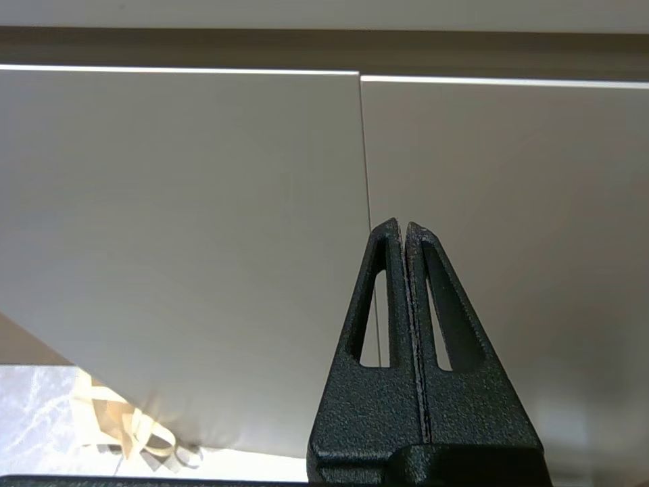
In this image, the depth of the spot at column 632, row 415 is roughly 53.7 cm.
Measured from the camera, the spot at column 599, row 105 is 23.1 cm away.
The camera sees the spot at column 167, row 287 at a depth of 47.7 cm.
